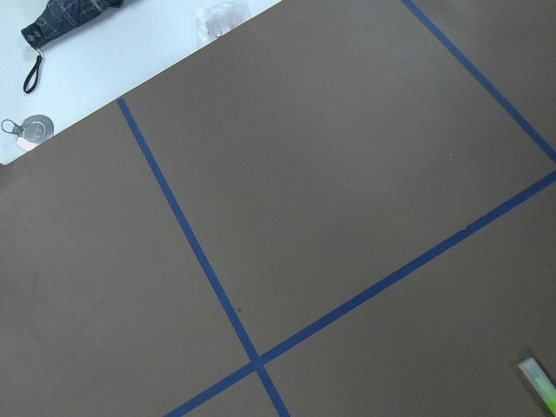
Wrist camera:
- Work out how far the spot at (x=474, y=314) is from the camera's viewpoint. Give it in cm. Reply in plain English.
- The depth of the spot at (x=474, y=314) is 42 centimetres.
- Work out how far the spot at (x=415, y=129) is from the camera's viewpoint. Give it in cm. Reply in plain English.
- The depth of the spot at (x=415, y=129) is 49 centimetres.
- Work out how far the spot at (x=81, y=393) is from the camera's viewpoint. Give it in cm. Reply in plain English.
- The depth of the spot at (x=81, y=393) is 46 centimetres.
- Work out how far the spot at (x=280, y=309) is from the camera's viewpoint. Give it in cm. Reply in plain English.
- The depth of the spot at (x=280, y=309) is 45 centimetres.
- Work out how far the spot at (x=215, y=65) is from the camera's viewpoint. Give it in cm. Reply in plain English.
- The depth of the spot at (x=215, y=65) is 56 centimetres.
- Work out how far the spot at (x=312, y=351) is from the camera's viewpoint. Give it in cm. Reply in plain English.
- The depth of the spot at (x=312, y=351) is 43 centimetres.
